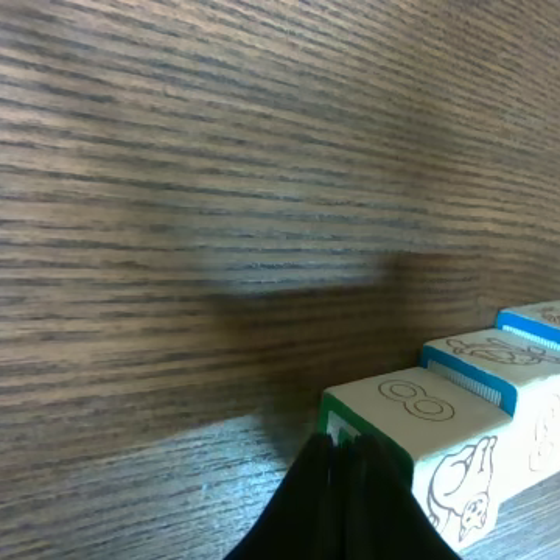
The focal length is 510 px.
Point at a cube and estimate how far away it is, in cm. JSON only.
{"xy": [439, 425], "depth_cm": 9.8}
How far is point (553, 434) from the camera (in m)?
0.117
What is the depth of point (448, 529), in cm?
9.5
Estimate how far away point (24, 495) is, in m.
0.081
